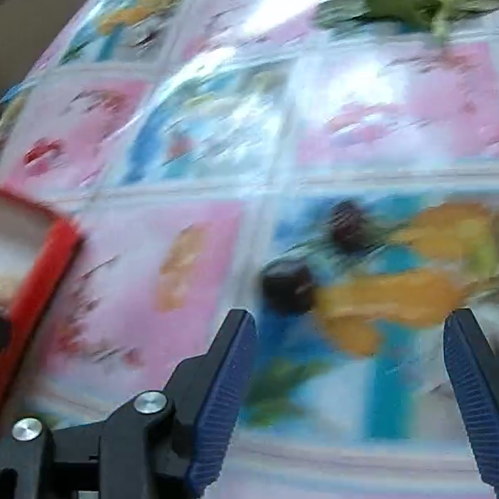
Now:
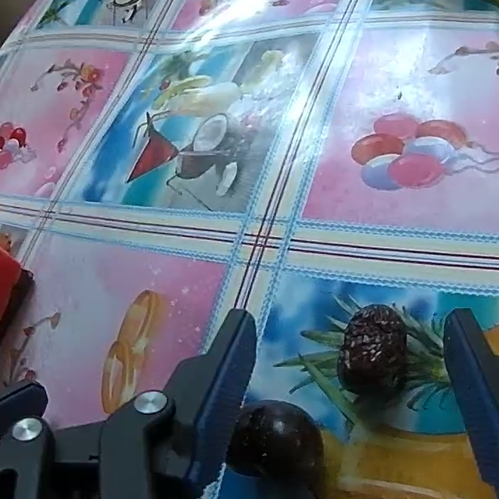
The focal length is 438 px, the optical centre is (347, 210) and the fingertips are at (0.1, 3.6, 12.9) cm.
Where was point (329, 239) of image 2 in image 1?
[314, 178]
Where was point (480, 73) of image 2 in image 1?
[408, 73]
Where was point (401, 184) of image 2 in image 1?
[358, 142]
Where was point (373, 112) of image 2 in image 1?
[337, 104]
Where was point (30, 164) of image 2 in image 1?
[69, 167]
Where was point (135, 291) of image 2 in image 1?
[179, 230]
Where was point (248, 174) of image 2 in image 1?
[254, 149]
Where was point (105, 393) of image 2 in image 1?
[160, 298]
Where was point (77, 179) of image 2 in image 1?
[116, 171]
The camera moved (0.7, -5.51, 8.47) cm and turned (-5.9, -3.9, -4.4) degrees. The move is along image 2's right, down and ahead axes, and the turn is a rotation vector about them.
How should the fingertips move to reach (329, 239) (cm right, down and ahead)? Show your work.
In image 1: (314, 178)
Lens distortion: small
With the camera's turn undone = (314, 178) rotated by (5.9, 3.9, 4.4) degrees = (348, 131)
Disparity in y = 131 - 239 = -108 px
Pixels from centre = 131 - 210 = -79 px
Depth = (focal length × move down - pixels from centre × move ahead) / disparity = (438 × (-5.51) - (-79) × 8.47) / (-108) = (-2413.38 - (-669.13)) / (-108) = -1744.25 / (-108) = 16.2 cm
Right of the camera = (x - centre x) × depth / focal length = (329 - 347) × 16.2 / 438 = -0.7 cm
Down from the camera = (y - centre y) × depth / focal length = (239 - 210) × 16.2 / 438 = 1.1 cm
Offset = (right, down, depth) - fingertips = (-0.7, 1.1, 16.2) - (0.1, 3.6, 12.9) = (-0.8, -2.5, 3.3) cm
Between the fingers? no
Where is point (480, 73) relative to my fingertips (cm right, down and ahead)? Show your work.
In image 1: (408, 73)
Lens distortion: noticeable, but triangulation still works here
With the camera's turn undone = (408, 73) rotated by (5.9, 3.9, 4.4) degrees = (454, 26)
Disparity in y = 26 - 73 = -47 px
Pixels from centre = 26 - 210 = -184 px
Depth = (focal length × move down - pixels from centre × move ahead) / disparity = (438 × (-5.51) - (-184) × 8.47) / (-47) = (-2413.38 - (-1558.48)) / (-47) = -854.9 / (-47) = 18.2 cm
Right of the camera ≈ 5.9 cm
Down from the camera ≈ -6.1 cm
Offset = (right, down, depth) - fingertips = (5.9, -6.1, 18.2) - (0.1, 3.6, 12.9) = (5.8, -9.7, 5.3) cm
Between the fingers? no
